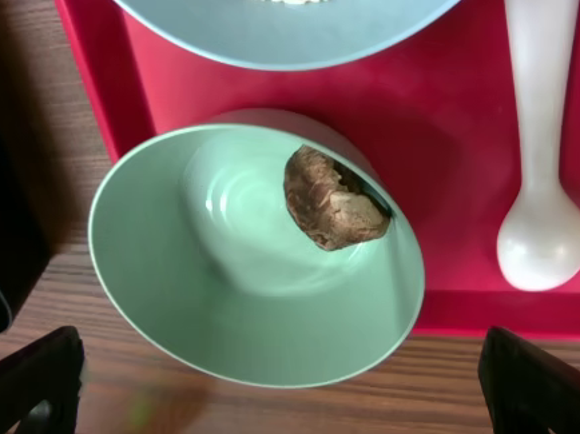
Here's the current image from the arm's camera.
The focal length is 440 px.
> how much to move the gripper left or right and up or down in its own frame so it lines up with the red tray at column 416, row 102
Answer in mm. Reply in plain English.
The alignment correction needed for the red tray at column 416, row 102 in gripper coordinates is 48 mm right and 34 mm up.
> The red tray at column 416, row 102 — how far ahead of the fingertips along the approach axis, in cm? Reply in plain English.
In the pointing direction, the distance still to close between the jaws and the red tray at column 416, row 102 is 8.5 cm.
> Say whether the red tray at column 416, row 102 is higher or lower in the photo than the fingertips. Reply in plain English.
In the photo, the red tray at column 416, row 102 appears higher than the fingertips.
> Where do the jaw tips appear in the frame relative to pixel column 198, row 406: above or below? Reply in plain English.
In the frame, the jaw tips are above pixel column 198, row 406.
